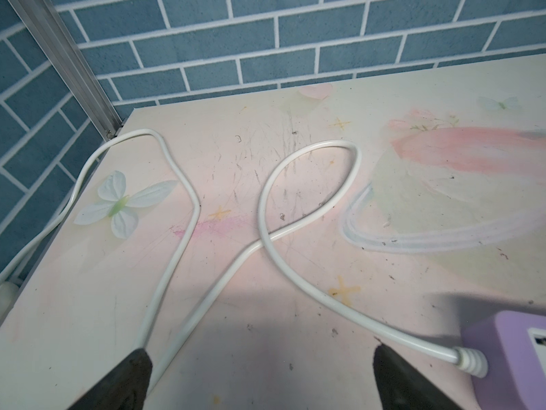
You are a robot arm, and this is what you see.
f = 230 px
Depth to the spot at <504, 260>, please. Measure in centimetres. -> 18.2cm.
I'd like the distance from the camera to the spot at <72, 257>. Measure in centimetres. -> 21.2cm.
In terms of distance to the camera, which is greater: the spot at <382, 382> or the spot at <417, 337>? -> The spot at <417, 337>.
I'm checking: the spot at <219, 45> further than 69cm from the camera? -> Nope.
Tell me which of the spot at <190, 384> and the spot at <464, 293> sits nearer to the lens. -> The spot at <190, 384>.
